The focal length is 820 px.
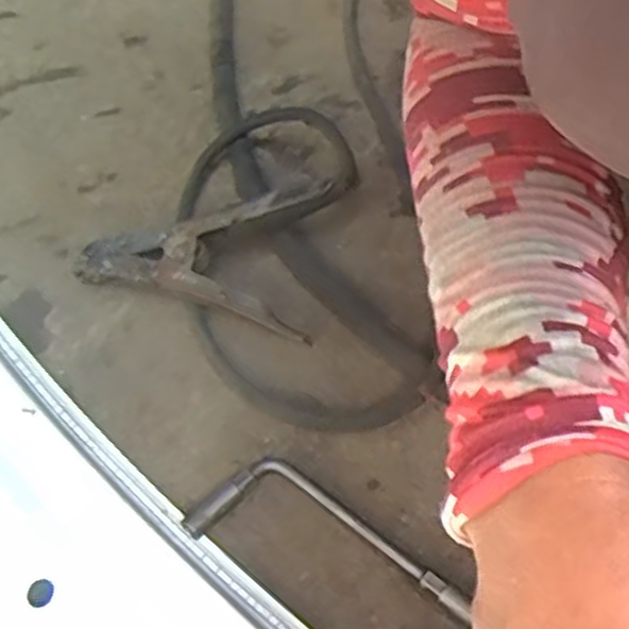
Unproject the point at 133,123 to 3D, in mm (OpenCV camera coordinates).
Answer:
(-141, -148, 639)

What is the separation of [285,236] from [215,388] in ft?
0.37

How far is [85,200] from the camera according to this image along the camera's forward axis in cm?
60.9

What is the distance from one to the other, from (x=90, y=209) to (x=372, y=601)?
0.34 metres

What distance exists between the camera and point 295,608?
1.455 feet

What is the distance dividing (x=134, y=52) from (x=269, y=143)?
6.03 inches

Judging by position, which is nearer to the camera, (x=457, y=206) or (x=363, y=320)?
(x=457, y=206)

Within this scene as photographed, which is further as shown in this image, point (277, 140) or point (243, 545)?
point (277, 140)

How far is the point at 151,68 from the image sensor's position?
666mm

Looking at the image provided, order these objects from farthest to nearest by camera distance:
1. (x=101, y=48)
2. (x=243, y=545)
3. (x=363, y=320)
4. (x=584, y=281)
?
(x=101, y=48)
(x=363, y=320)
(x=243, y=545)
(x=584, y=281)

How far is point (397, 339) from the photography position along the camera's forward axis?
524mm

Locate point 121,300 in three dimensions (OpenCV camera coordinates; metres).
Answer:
(-0.130, -0.010, 0.554)

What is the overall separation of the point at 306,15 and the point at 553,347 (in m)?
0.53

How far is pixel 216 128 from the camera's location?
62.2 cm

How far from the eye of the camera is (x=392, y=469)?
47.9 cm

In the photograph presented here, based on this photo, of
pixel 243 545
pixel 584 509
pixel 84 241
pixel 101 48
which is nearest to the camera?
pixel 584 509

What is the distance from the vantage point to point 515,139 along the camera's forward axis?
28.7 centimetres

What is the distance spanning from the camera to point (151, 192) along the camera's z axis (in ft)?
1.97

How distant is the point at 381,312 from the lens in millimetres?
537

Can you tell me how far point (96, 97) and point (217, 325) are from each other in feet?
0.82

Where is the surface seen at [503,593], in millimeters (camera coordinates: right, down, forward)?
(51, 75, 222)

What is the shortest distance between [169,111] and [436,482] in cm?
36.1

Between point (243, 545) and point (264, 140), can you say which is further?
point (264, 140)
